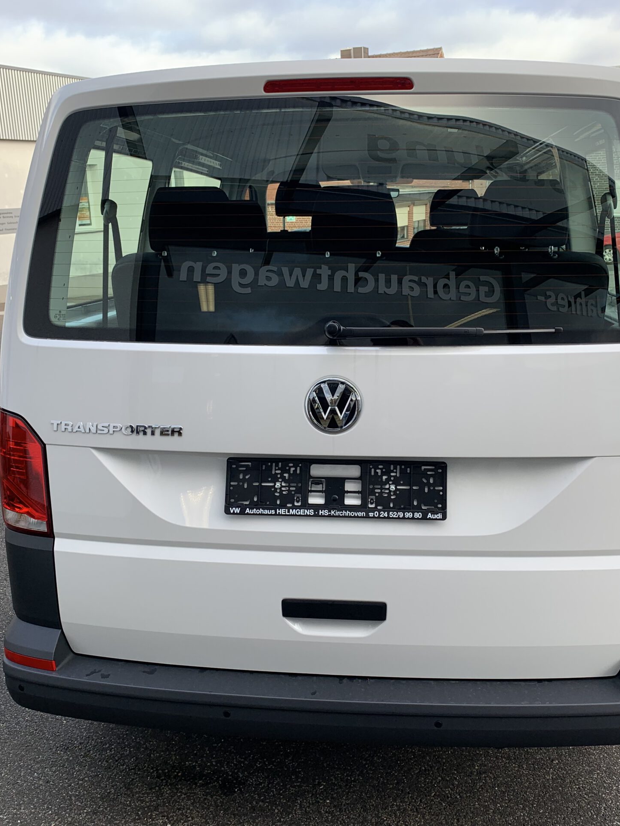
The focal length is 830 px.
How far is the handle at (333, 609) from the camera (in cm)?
200.1
